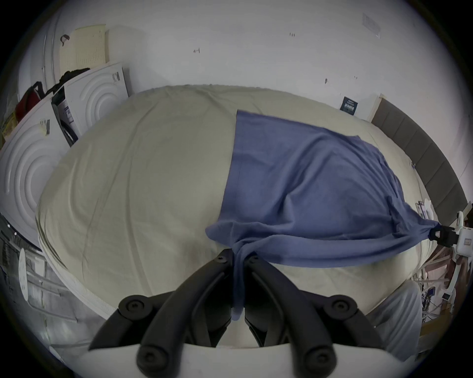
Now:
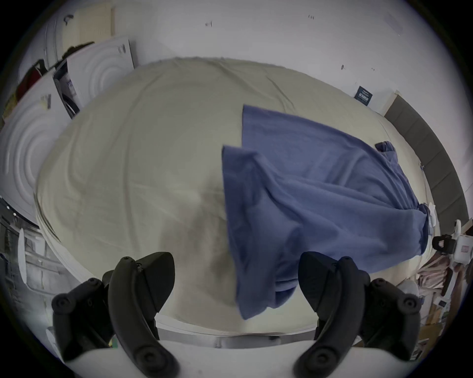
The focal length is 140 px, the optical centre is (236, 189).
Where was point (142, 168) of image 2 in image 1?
[142, 207]
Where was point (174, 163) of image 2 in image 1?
[171, 202]
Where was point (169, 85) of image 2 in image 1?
[161, 120]
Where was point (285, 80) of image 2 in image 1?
[271, 104]
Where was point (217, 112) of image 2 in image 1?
[206, 148]
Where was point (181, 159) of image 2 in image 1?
[177, 198]
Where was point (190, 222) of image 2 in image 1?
[188, 255]
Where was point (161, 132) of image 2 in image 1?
[157, 171]
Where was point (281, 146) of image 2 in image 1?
[267, 177]
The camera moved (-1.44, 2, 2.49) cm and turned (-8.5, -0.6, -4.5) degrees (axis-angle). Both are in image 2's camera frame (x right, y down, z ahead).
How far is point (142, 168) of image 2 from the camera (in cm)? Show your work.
In image 1: (142, 207)
Lens distortion: too large to triangulate
Depth ~ 18.7 cm
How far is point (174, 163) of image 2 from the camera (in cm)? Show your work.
In image 1: (171, 202)
Lens distortion: too large to triangulate
Depth ~ 19.6 cm
